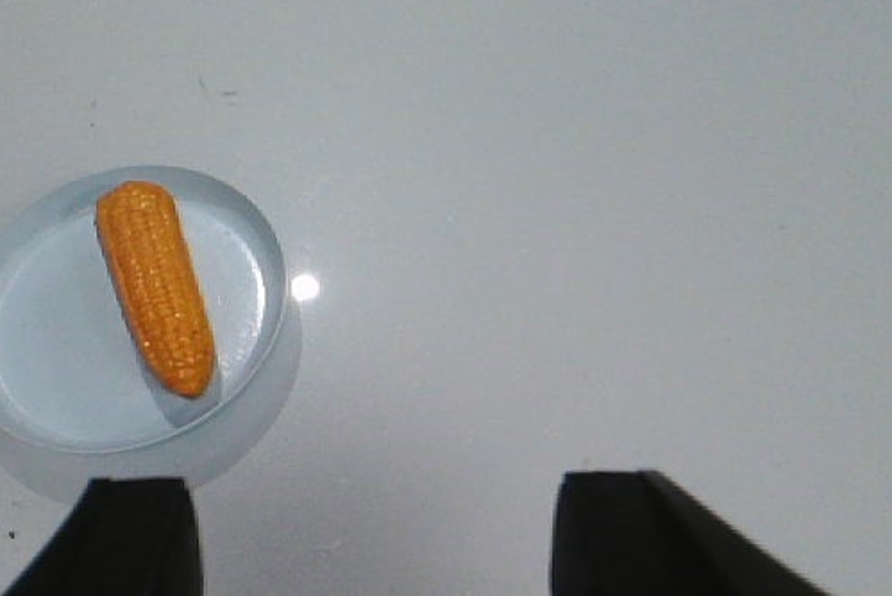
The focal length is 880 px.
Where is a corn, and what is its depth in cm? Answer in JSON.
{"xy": [158, 287], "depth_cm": 45.8}
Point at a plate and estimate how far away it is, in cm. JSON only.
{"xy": [58, 344], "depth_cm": 49.2}
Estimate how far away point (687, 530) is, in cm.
9.6
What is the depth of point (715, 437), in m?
0.442
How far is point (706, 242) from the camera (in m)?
0.499
